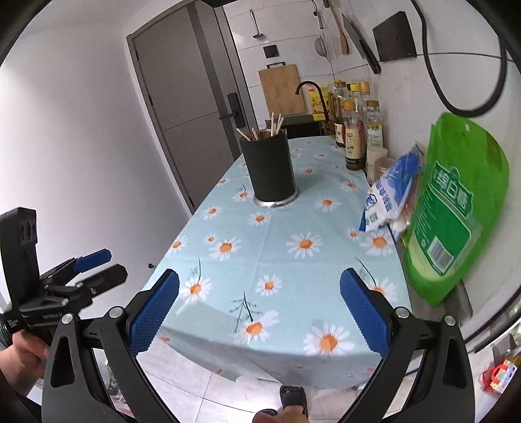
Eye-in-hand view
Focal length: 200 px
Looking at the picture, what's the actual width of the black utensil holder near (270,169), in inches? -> 3.9 inches
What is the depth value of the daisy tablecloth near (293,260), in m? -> 0.326 meters
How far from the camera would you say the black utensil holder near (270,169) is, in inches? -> 16.7 inches
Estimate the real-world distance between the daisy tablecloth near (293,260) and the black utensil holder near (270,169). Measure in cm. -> 20.2 centimeters
